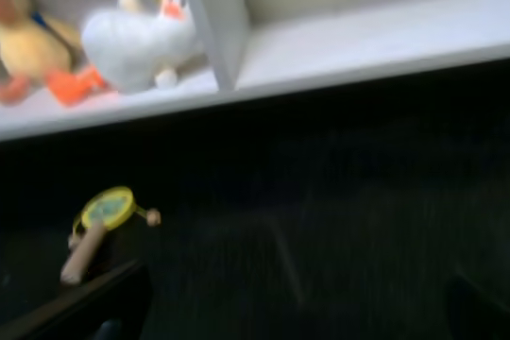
- Is the white duck plush near (141, 43)'s pixel x-coordinate greater than half the image width?
Options: yes | no
- no
- Which horizontal direction in the image must a gripper holding the white duck plush near (141, 43) go to deliver it to the yellow duck plush near (40, 45), right or left?
Options: left | right
- left
- Would it be wrong to say the gripper is to the left of the yellow duck plush near (40, 45) in the wrist camera image?
Options: yes | no
- yes
